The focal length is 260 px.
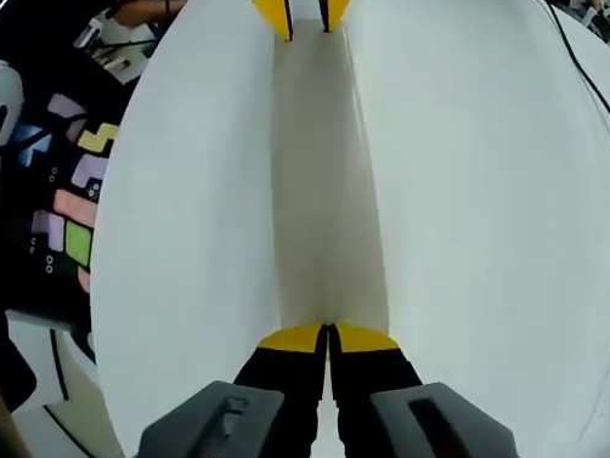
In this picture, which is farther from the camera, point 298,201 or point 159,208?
point 159,208

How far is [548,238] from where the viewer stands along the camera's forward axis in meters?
0.133

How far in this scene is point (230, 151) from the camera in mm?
175

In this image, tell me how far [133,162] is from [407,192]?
228 millimetres

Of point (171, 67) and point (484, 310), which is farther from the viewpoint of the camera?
point (171, 67)

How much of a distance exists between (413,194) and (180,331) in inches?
7.40

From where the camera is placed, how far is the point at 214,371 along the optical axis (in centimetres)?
15.4

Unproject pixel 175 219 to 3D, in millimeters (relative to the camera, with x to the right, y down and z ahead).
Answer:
(-96, -6, 173)

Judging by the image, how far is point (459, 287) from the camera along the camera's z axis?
0.463 ft

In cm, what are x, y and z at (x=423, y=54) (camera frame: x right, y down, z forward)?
(10.1, -15.2, 16.8)

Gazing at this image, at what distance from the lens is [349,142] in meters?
0.132

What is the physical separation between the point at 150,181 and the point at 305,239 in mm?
145

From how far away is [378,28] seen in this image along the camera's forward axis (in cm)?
17.8

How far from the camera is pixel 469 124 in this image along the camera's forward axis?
0.154 m

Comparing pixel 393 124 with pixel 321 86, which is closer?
pixel 321 86

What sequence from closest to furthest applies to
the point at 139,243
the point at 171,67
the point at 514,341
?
the point at 514,341, the point at 139,243, the point at 171,67

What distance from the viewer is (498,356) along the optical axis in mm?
128

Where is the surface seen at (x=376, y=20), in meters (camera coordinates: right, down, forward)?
(0.064, -0.201, 0.180)

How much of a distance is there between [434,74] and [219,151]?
0.604 ft

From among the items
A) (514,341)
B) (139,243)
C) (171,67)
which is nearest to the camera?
(514,341)

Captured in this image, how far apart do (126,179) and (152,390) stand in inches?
7.26

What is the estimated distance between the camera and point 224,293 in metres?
0.161

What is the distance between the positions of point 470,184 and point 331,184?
0.103 m
